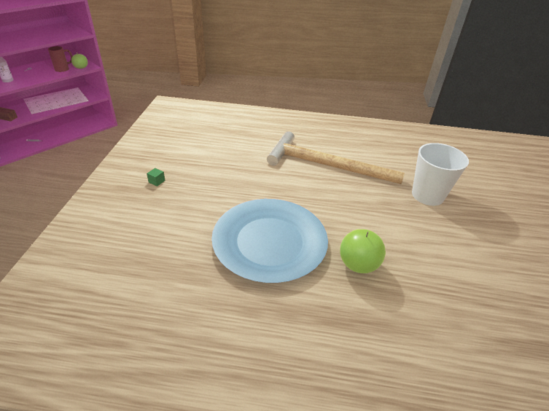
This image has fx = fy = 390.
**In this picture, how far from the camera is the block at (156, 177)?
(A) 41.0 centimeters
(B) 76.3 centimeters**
B

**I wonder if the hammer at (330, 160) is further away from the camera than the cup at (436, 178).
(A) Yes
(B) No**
A

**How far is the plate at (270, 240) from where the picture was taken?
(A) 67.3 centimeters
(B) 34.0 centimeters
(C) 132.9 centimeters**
A

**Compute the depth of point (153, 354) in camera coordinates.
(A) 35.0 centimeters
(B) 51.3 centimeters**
B

